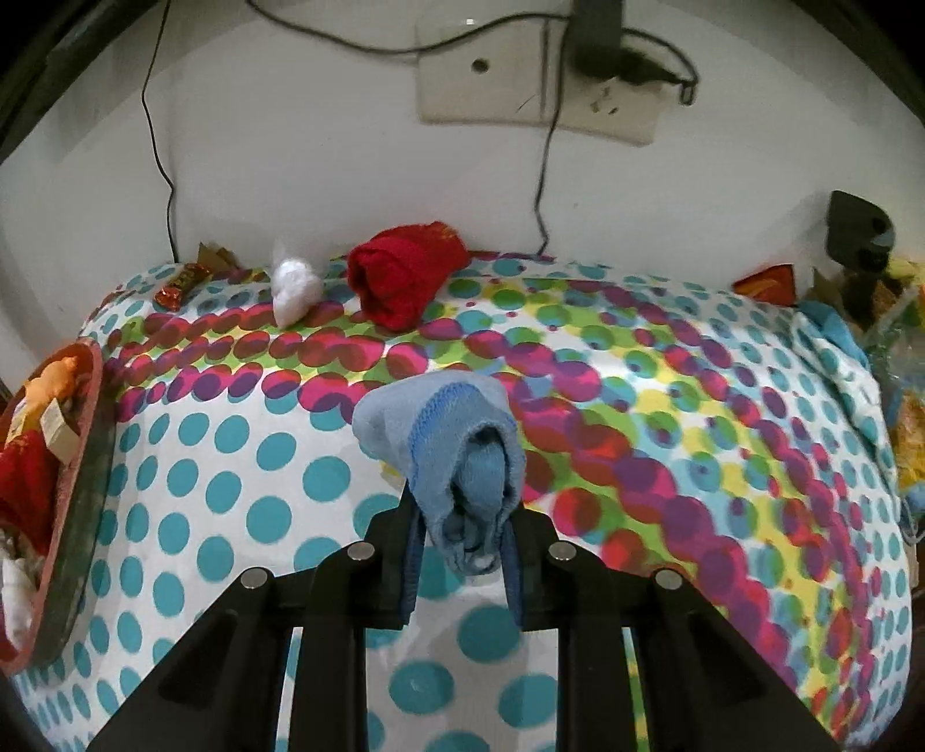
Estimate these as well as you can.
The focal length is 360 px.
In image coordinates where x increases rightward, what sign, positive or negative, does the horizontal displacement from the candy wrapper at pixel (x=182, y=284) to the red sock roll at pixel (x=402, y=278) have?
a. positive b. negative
a
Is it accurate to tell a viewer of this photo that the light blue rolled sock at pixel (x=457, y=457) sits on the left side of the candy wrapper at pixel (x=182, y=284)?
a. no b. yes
a
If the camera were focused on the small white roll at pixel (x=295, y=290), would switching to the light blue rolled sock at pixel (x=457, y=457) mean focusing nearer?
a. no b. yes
b
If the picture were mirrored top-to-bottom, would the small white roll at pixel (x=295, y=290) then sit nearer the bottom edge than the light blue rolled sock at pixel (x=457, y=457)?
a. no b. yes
b
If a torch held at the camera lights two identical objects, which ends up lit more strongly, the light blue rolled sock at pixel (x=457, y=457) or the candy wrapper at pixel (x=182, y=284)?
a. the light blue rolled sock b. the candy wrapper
a
